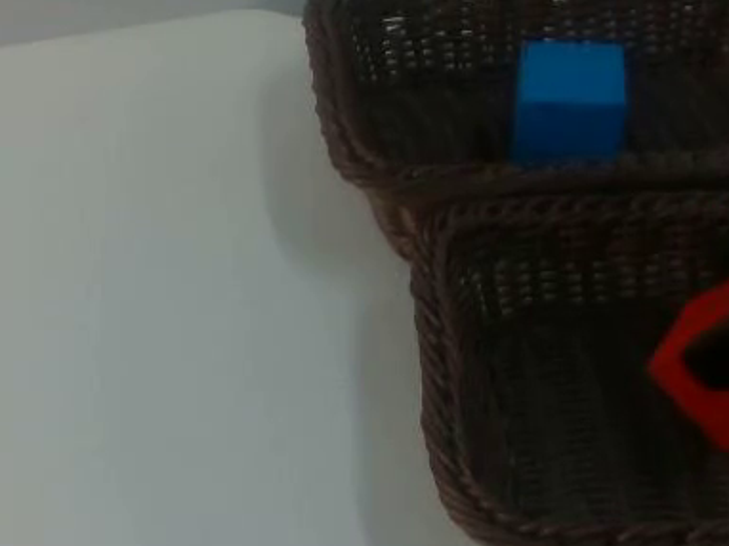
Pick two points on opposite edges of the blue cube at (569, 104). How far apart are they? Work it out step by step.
True size ≈ 5.0 cm
Endpoints: (516, 104), (624, 104)
Size in pixels = 624 − 516 = 108 px
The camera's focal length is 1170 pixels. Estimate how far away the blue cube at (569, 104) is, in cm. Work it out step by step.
Distance = focal length × true size / size in pixels = 1170 × 5.0 / 108 = 54.2 cm
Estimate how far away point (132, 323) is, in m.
0.56
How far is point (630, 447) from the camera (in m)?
0.49
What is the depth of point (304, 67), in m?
0.70
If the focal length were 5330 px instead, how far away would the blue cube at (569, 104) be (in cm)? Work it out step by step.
Distance = focal length × true size / size in pixels = 5330 × 5.0 / 108 = 246.8 cm
